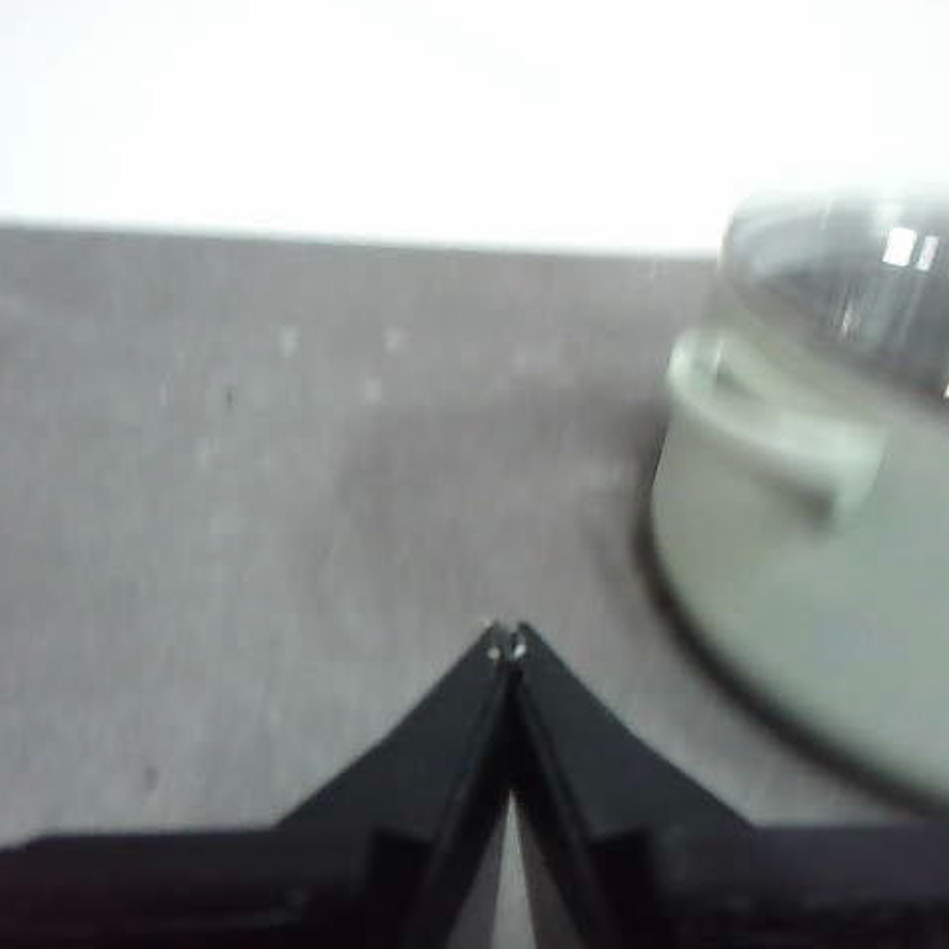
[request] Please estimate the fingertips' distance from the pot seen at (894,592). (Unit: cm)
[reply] 16.9cm.
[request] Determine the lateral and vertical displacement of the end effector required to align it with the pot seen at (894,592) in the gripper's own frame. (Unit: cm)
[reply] 11.0cm right and 5.2cm down.
